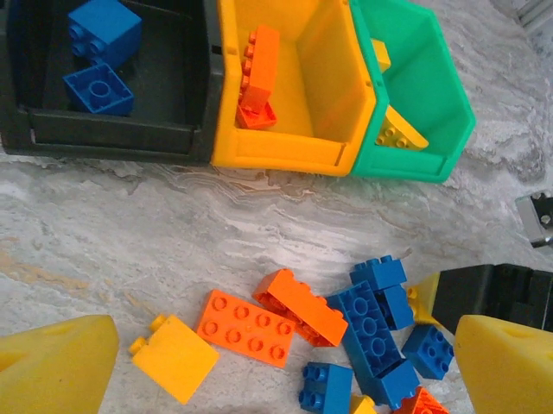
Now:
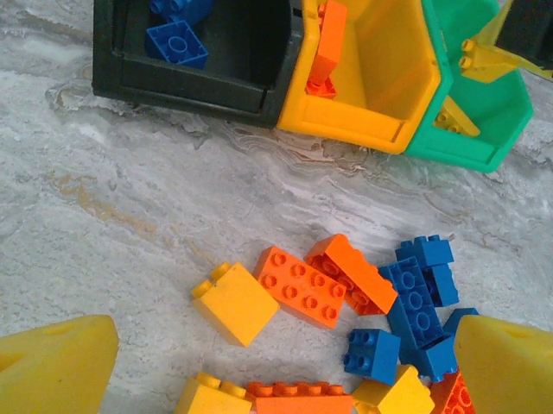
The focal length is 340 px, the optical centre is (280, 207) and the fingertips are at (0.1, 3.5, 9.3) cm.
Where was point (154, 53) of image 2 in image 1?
[74, 100]
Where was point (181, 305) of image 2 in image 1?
[120, 363]
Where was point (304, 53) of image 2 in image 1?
[227, 89]
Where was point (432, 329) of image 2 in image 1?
[388, 353]
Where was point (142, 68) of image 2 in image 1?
[54, 123]
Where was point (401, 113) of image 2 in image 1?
[341, 136]
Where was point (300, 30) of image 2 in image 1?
[220, 68]
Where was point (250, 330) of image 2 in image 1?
[188, 386]
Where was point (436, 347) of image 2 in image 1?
[394, 372]
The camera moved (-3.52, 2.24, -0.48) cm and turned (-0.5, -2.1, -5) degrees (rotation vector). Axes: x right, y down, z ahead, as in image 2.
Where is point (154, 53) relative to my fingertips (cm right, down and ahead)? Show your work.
Match in image 1: (74, 100)
Lens distortion: small
With the camera's turn undone = (74, 100) rotated by (0.5, 2.1, 5) degrees = (100, 82)
Shift in x = 100 - 154 = -54 px
Pixels from centre = 100 - 280 = -180 px
Depth = (focal length * move right - pixels from centre * move ahead) / shift = (340 * (-3.52) - (-180) * (-0.48)) / (-54) = (-1196.8 - 86.4) / (-54) = -1283.2 / (-54) = 23.8 cm
Right of the camera: about -9.0 cm
Down from the camera: about -11.0 cm
From the fingertips = (right, down, depth) - fingertips = (-9.0, -11.0, 23.8) - (0.1, 3.5, 9.3) = (-9.1, -14.5, 14.5) cm
If I closed now, would that point be between the fingertips? no
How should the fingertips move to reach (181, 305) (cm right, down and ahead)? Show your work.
Match in image 1: (120, 363)
Lens distortion: small
With the camera's turn undone = (120, 363) rotated by (0.5, 2.1, 5) degrees = (123, 343)
Shift in x = 123 - 181 = -58 px
Pixels from centre = 123 - 280 = -157 px
Depth = (focal length * move right - pixels from centre * move ahead) / shift = (340 * (-3.52) - (-157) * (-0.48)) / (-58) = (-1196.8 - 75.36) / (-58) = -1272.16 / (-58) = 21.9 cm
Right of the camera = (x - centre x) * depth / focal length = (181 - 280) * 21.9 / 340 = -6.4 cm
Down from the camera = (y - centre y) * depth / focal length = (305 - 207) * 21.9 / 340 = 6.3 cm
From the fingertips = (right, down, depth) - fingertips = (-6.4, 6.3, 21.9) - (0.1, 3.5, 9.3) = (-6.5, 2.8, 12.6) cm
If I closed now, would that point be between the fingertips? no
